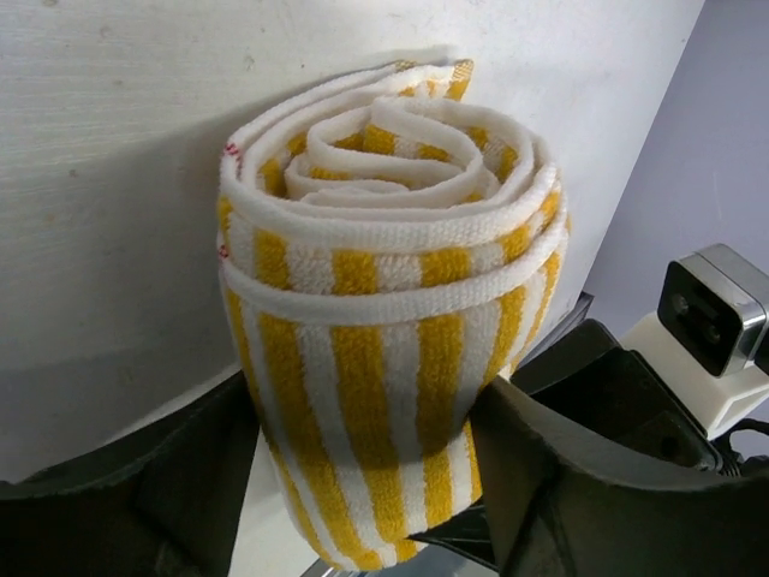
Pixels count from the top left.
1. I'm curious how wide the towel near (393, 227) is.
8 cm
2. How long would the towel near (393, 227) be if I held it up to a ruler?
14 cm
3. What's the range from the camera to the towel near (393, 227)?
9 cm
